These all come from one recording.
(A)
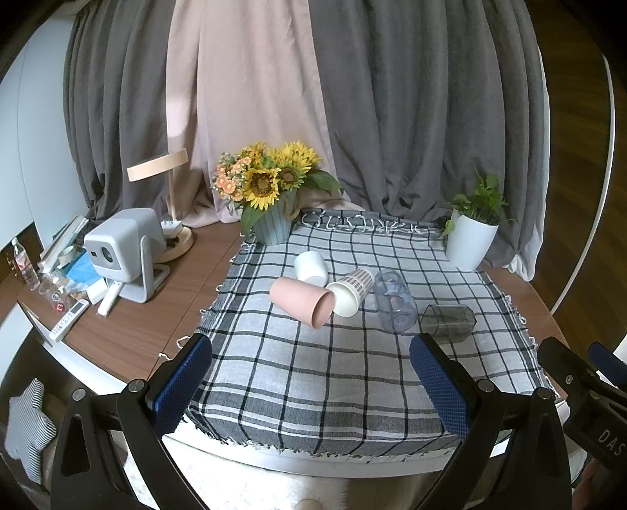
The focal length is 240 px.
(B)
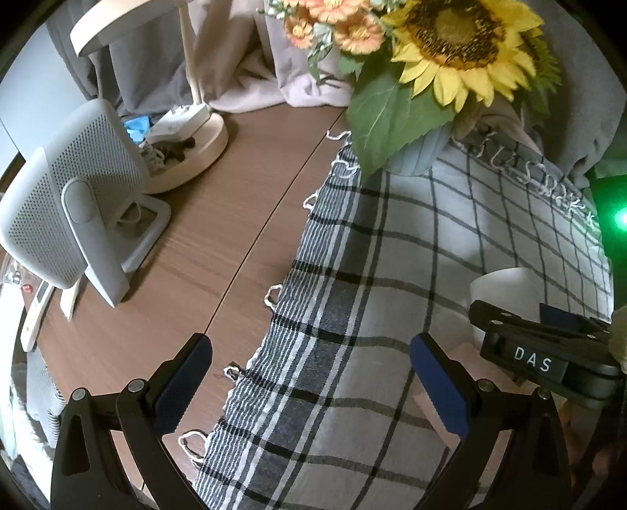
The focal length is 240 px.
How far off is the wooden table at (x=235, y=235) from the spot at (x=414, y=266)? They're about 17.9 centimetres apart.
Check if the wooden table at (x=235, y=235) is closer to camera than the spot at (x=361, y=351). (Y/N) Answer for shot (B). N.
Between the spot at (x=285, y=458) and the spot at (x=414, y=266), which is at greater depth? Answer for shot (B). The spot at (x=414, y=266) lies farther out.
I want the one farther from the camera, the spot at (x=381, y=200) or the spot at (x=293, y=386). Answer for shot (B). I'd go with the spot at (x=381, y=200).
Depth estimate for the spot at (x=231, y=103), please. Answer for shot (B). About 35.8 centimetres.
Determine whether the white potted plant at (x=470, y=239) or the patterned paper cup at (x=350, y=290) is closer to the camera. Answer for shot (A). Pretty sure it's the patterned paper cup.
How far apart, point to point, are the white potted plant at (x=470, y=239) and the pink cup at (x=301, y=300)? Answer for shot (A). My estimate is 45.2 centimetres.
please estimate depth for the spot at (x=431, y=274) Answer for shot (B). Its depth is about 20.5 centimetres.
